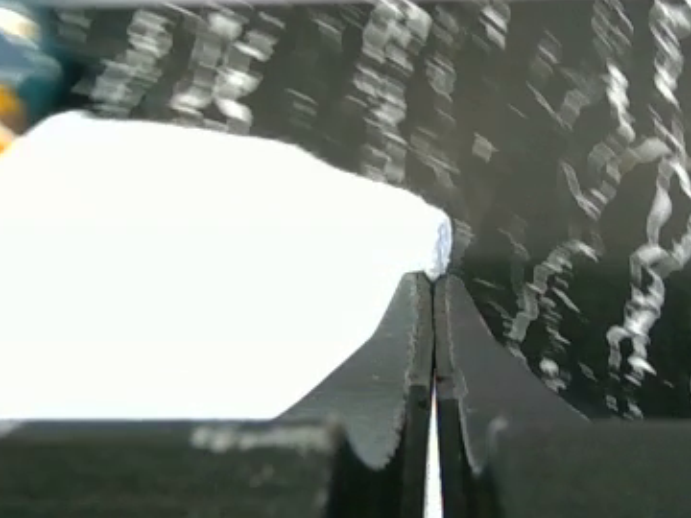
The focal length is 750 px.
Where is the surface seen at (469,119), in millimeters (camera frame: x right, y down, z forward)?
(92, -103, 544)

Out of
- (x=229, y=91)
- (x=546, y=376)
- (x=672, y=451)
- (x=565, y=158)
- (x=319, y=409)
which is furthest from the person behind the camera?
(x=229, y=91)

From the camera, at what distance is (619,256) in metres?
0.48

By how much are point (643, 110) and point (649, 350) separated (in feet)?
0.54

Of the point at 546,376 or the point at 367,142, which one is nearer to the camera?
the point at 546,376

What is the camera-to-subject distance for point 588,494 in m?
0.03

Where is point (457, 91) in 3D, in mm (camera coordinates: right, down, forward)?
(85, -126, 554)

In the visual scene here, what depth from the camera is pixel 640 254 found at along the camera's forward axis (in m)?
0.47

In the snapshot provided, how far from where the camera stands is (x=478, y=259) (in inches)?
20.20

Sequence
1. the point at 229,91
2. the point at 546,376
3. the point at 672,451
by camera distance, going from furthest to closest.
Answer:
the point at 229,91
the point at 546,376
the point at 672,451

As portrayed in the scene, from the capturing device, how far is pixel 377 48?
59.1 centimetres

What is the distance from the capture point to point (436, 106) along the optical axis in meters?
0.56

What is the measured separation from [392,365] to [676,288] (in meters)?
0.41

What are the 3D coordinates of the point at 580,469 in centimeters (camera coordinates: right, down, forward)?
(1.0, 0.9, 3.3)

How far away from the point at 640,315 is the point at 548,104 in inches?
6.49

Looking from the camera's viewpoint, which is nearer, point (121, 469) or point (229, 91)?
point (121, 469)

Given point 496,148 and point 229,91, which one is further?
point 229,91

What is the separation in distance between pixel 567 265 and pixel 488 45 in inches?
7.26

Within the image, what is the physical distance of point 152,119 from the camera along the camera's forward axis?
0.66 metres

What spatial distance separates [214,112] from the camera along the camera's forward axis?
0.64 meters

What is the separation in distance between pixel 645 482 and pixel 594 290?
0.47 m

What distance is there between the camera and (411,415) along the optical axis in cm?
8.4

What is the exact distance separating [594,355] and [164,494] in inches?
18.35
